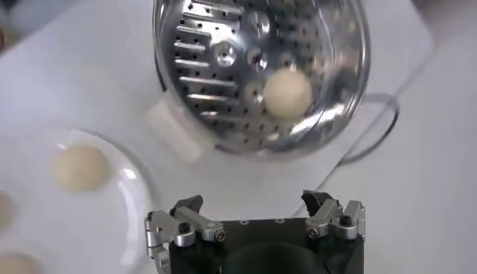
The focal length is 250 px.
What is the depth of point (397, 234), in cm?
68.1
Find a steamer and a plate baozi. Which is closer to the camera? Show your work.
Steamer: at (246, 68), depth ≈ 37.3 cm
Plate baozi: at (80, 167), depth ≈ 42.9 cm
Depths: 37.3 < 42.9
Closer to the camera: steamer
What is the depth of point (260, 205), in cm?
55.3
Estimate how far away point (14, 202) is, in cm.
40.2
